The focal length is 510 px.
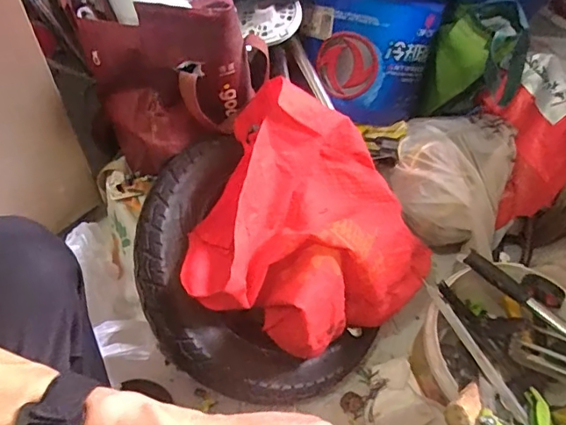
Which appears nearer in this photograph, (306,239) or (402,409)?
(306,239)

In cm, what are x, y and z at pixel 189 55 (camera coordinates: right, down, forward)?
(-11.7, -19.6, 63.8)

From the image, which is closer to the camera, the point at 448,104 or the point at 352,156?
the point at 352,156

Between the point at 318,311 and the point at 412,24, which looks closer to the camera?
the point at 318,311

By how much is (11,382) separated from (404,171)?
2.140 feet

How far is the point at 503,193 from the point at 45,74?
72.8cm

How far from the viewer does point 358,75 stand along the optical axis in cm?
84.4

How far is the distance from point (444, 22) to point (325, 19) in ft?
0.76

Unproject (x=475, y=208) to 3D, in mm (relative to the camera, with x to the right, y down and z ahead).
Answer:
(300, -6, 796)

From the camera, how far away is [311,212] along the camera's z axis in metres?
0.69

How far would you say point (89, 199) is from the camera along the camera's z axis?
835 mm

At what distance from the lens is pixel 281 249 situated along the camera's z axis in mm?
625

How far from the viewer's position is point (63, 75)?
82.3 cm

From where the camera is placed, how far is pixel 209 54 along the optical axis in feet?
2.10

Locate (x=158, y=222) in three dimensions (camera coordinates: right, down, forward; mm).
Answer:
(-158, 13, 645)

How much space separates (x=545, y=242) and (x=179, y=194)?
22.93 inches

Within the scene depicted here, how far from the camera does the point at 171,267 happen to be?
634mm

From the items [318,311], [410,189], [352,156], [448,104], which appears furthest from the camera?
[448,104]

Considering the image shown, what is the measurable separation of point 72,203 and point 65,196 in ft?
0.07

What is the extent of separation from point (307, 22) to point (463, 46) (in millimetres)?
255

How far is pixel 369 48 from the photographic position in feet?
2.71

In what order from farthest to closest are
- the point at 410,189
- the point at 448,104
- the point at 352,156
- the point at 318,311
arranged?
the point at 448,104 → the point at 410,189 → the point at 352,156 → the point at 318,311

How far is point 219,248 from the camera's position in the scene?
0.66 meters
